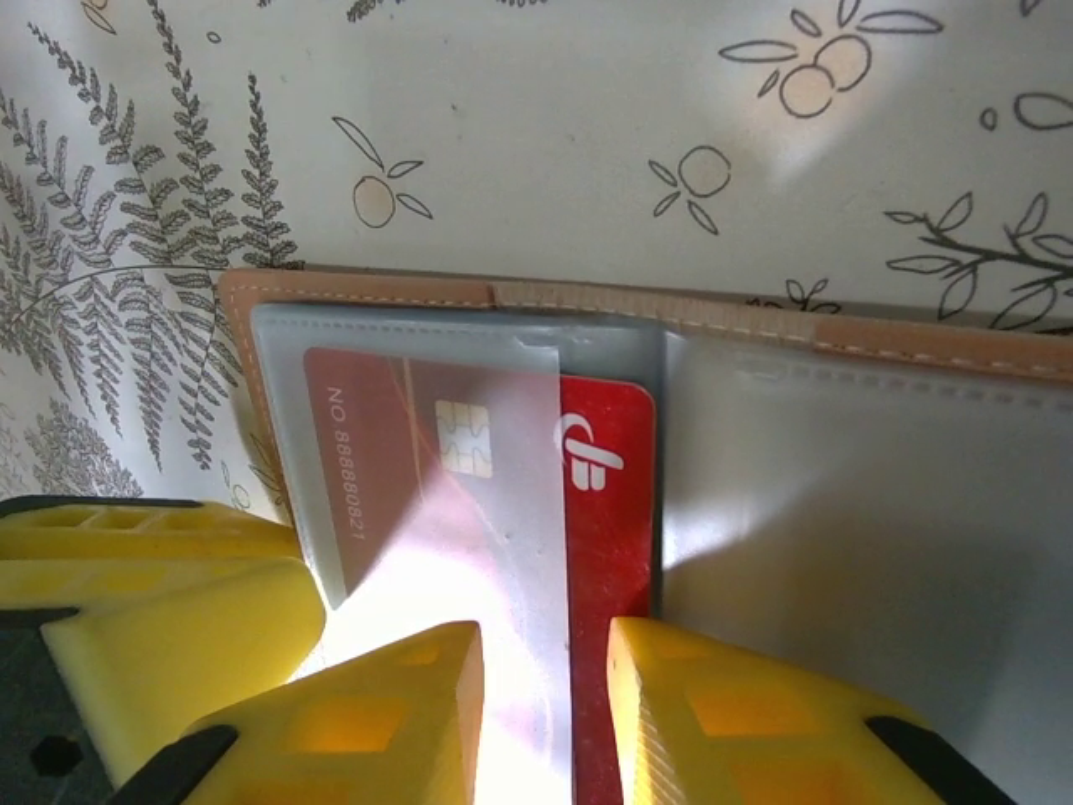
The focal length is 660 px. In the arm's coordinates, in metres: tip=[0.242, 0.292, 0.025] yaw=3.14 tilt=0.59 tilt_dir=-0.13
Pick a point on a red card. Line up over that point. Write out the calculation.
Red card: pixel (607, 487)
Spot straight below the gripper: (579, 618)
Offset right in the image ≈ 0.004 m
Offset up in the image ≈ 0.024 m
Image right, in the arm's axes = (cos(yaw), sin(yaw)) = (cos(3.14), sin(3.14)) = (-1.000, 0.002)
Image up, in the arm's axes = (-sin(yaw), cos(yaw)) = (-0.002, -1.000)
Move = offset right · image right + offset up · image up = 0.004 · (-1.000, 0.002) + 0.024 · (-0.002, -1.000) = (-0.004, -0.024) m
Goal = tip + move = (0.242, 0.292) + (-0.004, -0.024) = (0.238, 0.268) m
Length of the move = √((-0.004)² + (-0.024)²) = 0.024 m
Lined up before the move (within 0.02 m)? 0.024 ≥ 0.02, so no
